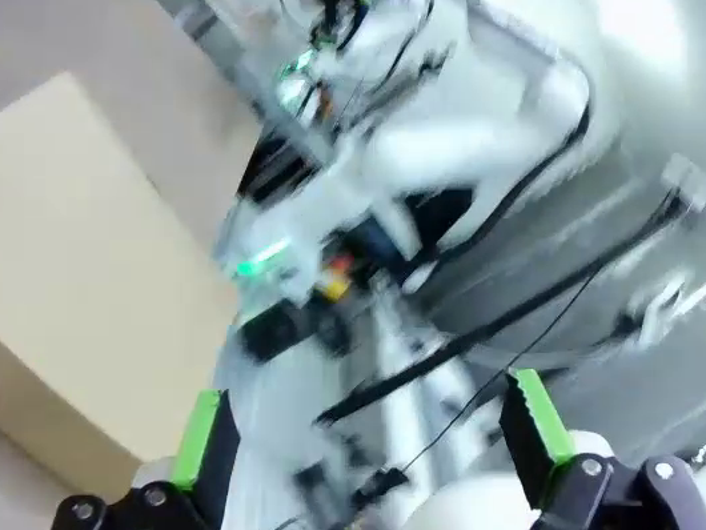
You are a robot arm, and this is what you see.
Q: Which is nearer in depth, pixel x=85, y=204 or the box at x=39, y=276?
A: the box at x=39, y=276
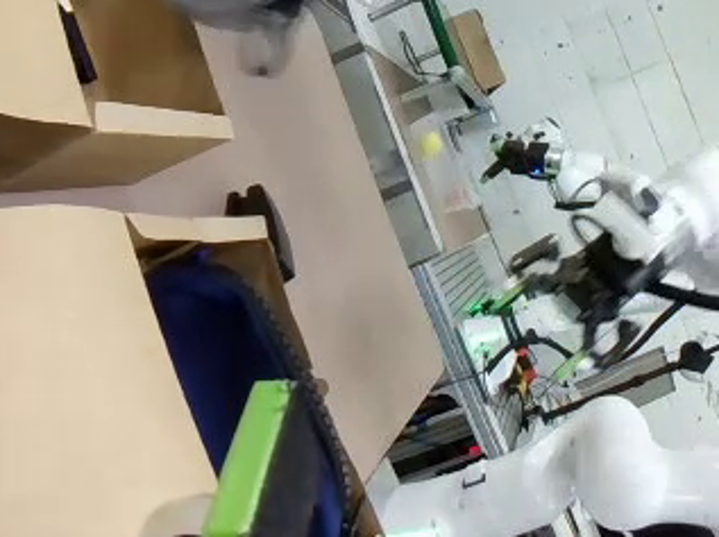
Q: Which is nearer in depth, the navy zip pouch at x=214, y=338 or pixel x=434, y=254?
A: the navy zip pouch at x=214, y=338
